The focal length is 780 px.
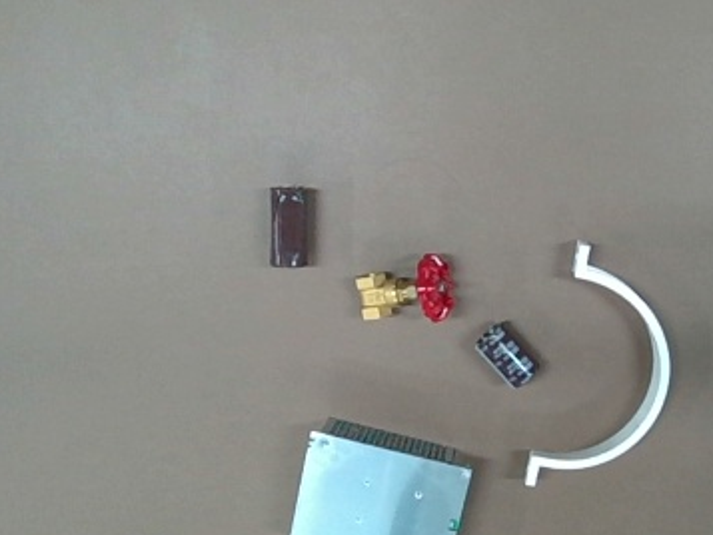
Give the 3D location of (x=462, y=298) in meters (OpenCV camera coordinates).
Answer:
(0.085, 0.025, 0.615)

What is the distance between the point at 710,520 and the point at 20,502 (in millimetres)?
594

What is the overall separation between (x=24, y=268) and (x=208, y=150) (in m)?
0.19

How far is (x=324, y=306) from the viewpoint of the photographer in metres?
0.64

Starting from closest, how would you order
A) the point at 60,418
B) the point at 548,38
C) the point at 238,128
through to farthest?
the point at 548,38
the point at 238,128
the point at 60,418

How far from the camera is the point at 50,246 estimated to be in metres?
0.67

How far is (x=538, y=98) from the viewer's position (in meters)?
0.58

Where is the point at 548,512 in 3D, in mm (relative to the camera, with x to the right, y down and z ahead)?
(160, 205, 628)

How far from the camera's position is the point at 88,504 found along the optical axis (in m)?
0.70

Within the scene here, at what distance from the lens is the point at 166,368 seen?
2.186ft

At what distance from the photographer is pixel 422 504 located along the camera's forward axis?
1.985 feet

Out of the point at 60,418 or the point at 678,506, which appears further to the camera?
the point at 60,418

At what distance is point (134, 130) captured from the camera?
641mm

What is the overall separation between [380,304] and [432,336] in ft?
0.18

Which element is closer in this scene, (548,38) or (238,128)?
(548,38)

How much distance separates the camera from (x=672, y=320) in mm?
589

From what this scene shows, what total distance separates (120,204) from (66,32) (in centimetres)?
13.8

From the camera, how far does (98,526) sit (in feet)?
2.29

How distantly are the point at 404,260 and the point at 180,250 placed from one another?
183 millimetres

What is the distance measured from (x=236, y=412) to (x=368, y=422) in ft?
0.37

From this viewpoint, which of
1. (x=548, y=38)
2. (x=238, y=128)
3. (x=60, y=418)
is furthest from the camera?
(x=60, y=418)

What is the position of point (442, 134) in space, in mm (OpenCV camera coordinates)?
(67, -103, 600)
